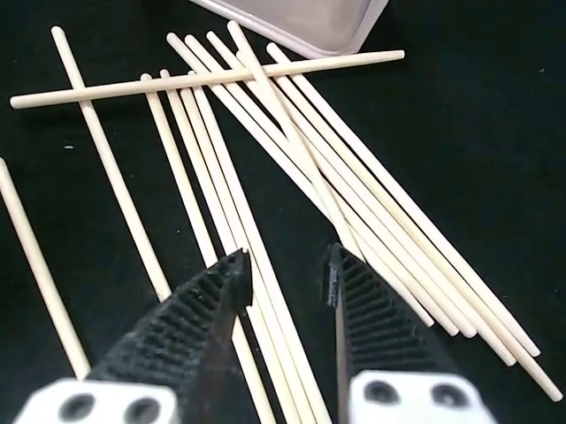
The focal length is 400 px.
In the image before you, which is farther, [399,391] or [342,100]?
[342,100]

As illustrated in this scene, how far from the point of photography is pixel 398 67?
211 mm

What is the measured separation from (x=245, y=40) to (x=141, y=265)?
12.4 centimetres

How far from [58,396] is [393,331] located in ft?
0.232

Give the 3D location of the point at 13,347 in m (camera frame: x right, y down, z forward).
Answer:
(-0.111, 0.059, 0.169)

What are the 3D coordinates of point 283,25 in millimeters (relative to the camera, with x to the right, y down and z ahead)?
(3, -93, 207)

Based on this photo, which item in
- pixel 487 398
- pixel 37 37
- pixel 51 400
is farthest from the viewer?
pixel 37 37

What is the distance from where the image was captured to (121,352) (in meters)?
0.088

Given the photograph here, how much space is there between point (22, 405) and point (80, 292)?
49 mm

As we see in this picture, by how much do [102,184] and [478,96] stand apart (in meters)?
0.192

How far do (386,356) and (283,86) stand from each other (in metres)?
0.151

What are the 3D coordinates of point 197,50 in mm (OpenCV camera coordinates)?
(-41, -80, 206)

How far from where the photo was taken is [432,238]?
0.604ft

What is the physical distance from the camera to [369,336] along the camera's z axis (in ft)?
0.308

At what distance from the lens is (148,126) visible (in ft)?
0.646

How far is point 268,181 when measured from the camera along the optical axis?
0.629 feet

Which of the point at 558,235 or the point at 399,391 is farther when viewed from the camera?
the point at 558,235

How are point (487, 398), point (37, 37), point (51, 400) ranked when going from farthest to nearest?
point (37, 37) > point (487, 398) > point (51, 400)

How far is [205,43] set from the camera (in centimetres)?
21.0

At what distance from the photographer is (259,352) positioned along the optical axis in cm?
17.0

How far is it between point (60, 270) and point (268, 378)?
0.334 feet

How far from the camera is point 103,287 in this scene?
6.94 inches
